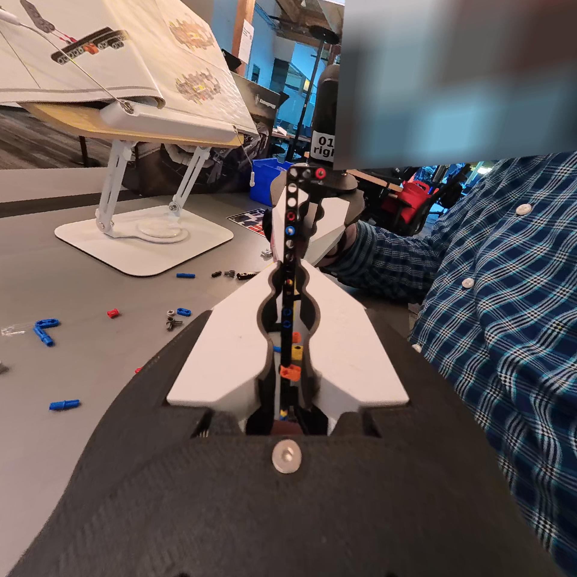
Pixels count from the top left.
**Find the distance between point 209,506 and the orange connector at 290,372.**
95mm.

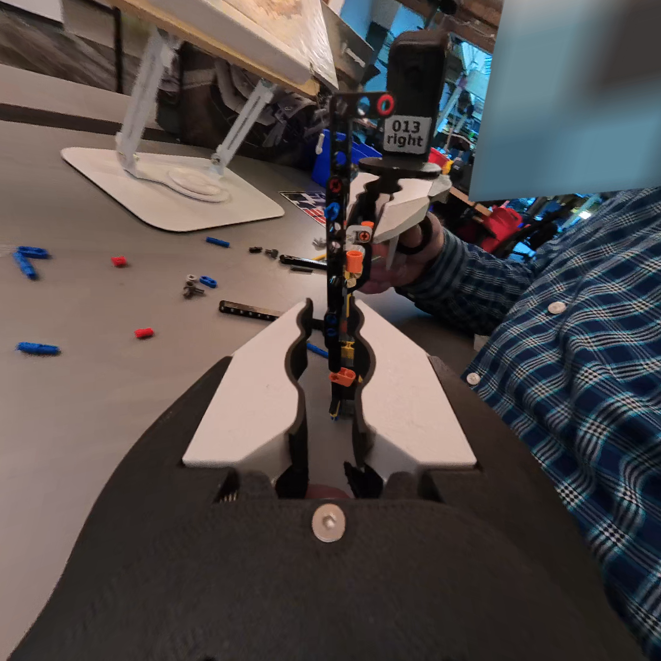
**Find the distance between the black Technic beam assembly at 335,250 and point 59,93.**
576mm.

